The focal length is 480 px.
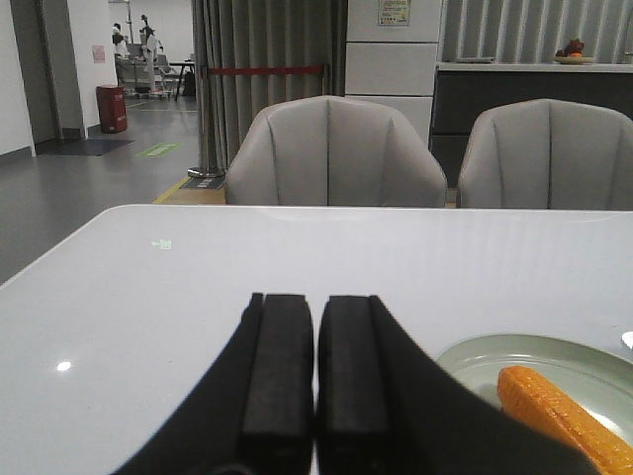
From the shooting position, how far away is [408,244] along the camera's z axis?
0.711 m

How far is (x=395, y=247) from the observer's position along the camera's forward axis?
2.306 ft

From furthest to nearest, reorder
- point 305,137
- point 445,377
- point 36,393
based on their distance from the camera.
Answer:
point 305,137 > point 36,393 > point 445,377

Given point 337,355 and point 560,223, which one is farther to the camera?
point 560,223

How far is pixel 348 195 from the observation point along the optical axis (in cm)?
115.4

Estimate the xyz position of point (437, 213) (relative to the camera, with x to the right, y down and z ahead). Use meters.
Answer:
(0.211, -0.004, 0.853)

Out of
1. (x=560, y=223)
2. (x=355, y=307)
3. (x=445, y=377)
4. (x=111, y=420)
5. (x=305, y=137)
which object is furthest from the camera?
(x=305, y=137)

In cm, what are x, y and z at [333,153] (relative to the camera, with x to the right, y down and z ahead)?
(3.9, -14.7, 115.5)

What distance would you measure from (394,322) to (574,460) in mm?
44

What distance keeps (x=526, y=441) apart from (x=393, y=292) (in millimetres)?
515

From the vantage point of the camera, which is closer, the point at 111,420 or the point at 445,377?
the point at 445,377

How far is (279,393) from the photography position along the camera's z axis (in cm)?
7.9

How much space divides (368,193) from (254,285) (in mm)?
602

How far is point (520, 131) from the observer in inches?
45.36

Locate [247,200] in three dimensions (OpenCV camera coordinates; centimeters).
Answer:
(-14.9, -3.3, 103.8)

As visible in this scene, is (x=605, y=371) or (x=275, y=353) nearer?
(x=275, y=353)

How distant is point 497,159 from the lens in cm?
113.3

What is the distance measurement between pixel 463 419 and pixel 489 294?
0.536 m

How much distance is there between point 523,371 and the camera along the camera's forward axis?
36.9 centimetres

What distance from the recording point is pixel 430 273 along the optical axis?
62.2 centimetres

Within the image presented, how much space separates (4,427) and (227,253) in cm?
34.4

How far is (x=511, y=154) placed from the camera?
1143mm
